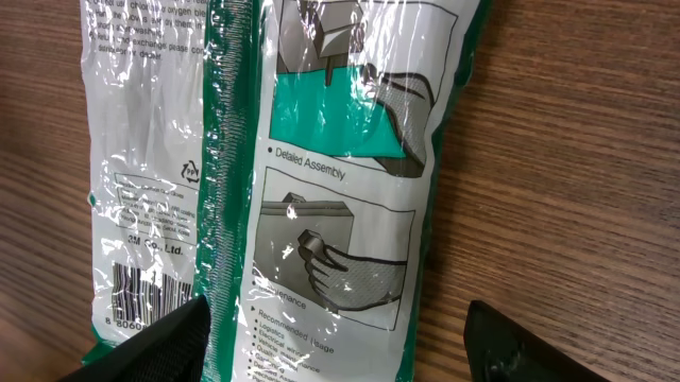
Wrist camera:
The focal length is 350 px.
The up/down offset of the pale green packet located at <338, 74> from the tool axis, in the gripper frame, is 6.1 cm up.
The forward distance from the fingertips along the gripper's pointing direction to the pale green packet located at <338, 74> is 2.0 cm.
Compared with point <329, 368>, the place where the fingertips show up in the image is higher.
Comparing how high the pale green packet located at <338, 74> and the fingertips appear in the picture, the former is higher.
